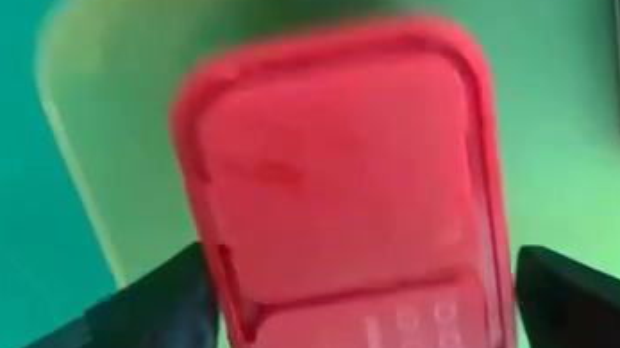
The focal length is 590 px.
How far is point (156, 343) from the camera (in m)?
0.07
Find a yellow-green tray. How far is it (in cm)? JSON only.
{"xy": [99, 79], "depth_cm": 16.5}
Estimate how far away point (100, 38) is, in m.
0.16
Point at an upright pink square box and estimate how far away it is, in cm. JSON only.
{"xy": [347, 209], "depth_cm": 8.8}
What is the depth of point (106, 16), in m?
0.16
